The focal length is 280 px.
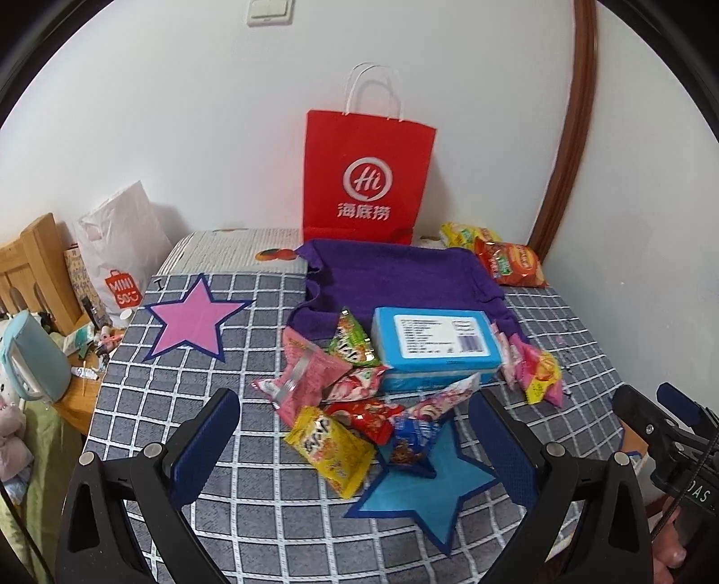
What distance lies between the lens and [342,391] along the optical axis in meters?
0.28

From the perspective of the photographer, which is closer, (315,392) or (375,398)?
(315,392)

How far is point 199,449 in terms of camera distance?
0.230 feet

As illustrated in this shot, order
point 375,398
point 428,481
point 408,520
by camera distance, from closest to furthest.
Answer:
point 408,520 < point 428,481 < point 375,398

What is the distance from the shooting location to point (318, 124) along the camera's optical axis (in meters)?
0.37

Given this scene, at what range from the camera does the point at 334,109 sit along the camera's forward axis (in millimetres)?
447

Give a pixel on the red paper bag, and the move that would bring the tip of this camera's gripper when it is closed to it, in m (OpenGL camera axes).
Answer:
(366,180), offset (0.023, 0.268, -0.320)

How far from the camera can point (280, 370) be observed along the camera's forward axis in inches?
12.71

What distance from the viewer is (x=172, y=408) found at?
256 mm

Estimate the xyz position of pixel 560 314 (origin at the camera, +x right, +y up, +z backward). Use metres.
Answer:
(0.460, -0.006, -0.492)

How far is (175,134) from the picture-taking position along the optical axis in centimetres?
40.3

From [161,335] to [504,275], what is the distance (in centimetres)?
63.3

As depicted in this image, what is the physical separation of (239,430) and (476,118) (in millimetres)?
741

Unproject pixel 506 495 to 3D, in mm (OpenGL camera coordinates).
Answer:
(169, -203, -220)

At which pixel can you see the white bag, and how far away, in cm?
(122,252), 39.7 cm

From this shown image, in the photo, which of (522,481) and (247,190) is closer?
(522,481)

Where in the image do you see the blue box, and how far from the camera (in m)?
(434,344), 0.309 m

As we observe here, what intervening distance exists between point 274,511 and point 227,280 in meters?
0.36

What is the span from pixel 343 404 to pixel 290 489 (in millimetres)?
106

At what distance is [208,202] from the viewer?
1.738 feet
